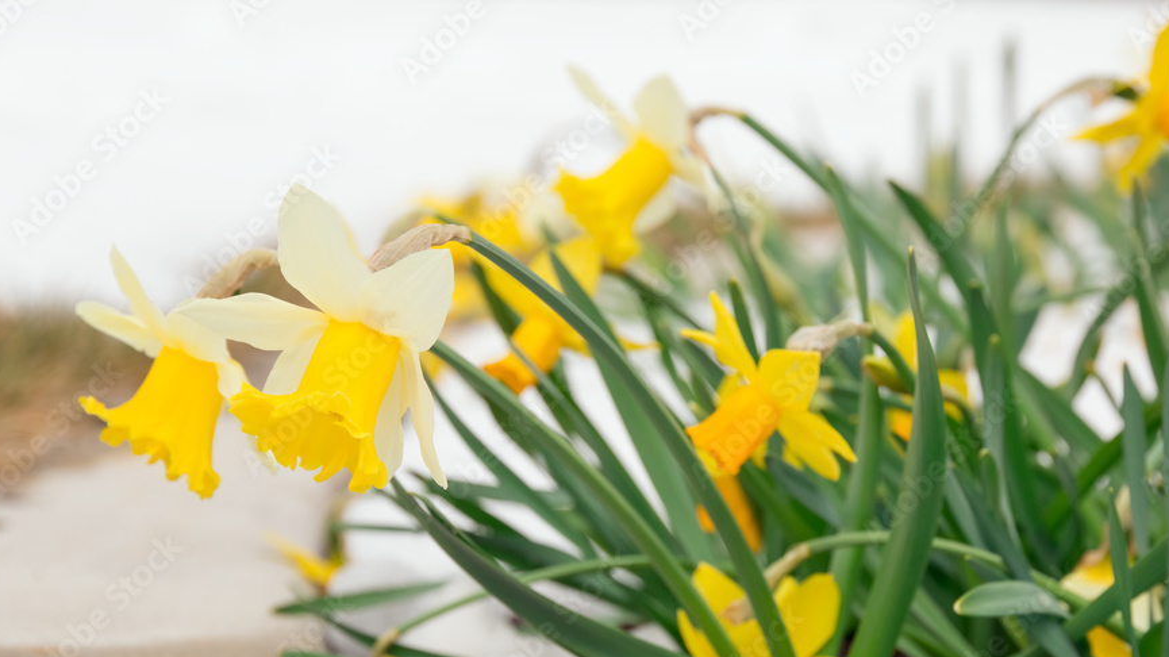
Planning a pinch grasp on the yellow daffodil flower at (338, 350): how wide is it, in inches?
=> 3.2 in
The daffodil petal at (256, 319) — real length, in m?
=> 0.042 m
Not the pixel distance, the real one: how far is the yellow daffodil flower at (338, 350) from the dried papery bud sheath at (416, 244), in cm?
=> 3.7 cm
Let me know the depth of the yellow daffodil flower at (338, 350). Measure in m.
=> 0.393 m
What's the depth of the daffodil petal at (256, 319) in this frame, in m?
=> 0.398 m
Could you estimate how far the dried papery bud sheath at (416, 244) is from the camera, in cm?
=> 38.5 cm
